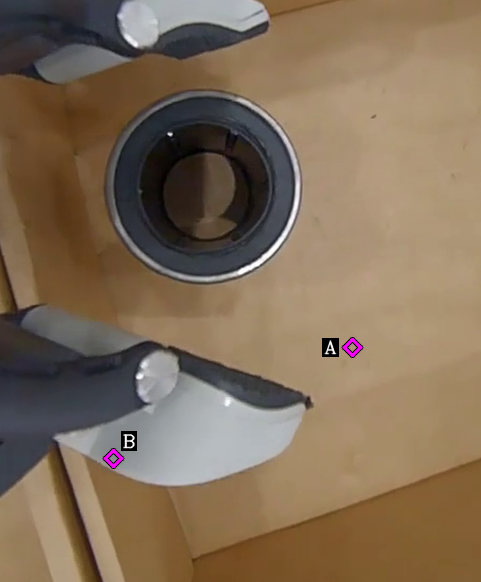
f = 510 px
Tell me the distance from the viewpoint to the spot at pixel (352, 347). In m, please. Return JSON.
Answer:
{"result_m": 0.208}
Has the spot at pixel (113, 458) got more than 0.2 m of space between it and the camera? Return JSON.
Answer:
{"result": false}
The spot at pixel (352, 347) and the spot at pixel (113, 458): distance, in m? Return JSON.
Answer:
{"result_m": 0.131}
